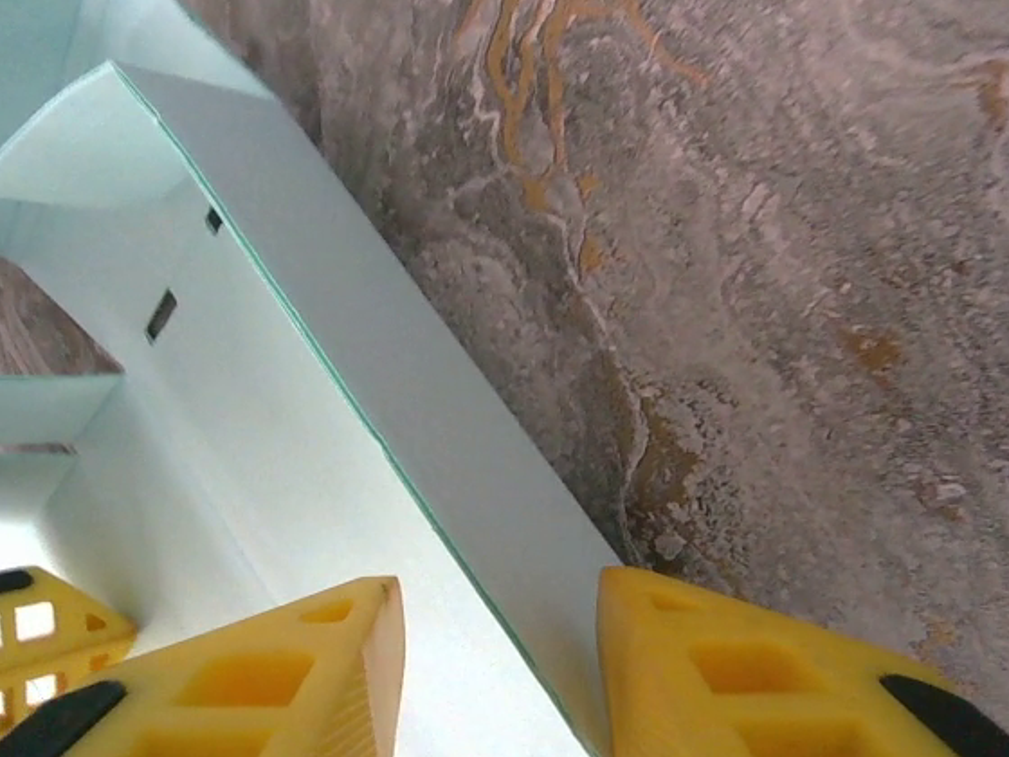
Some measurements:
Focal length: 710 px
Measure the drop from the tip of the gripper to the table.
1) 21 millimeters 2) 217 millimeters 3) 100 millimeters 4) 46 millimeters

4

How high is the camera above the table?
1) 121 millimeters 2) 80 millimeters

1

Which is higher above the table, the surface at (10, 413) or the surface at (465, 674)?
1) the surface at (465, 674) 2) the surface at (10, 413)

2

